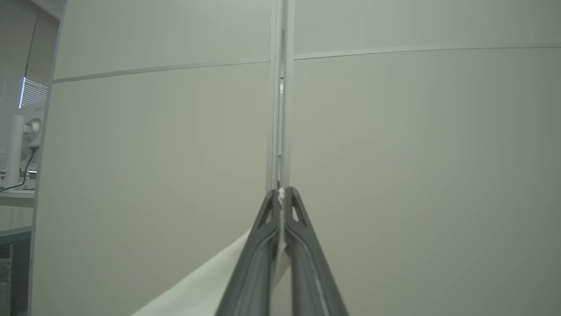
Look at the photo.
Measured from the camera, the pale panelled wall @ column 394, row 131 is 502 mm away.
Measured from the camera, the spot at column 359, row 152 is 516 mm away.
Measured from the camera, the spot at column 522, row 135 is 445 mm away.
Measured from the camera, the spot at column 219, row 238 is 575 mm away.
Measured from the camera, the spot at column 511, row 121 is 451 mm away.
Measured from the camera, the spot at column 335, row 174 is 524 mm away.
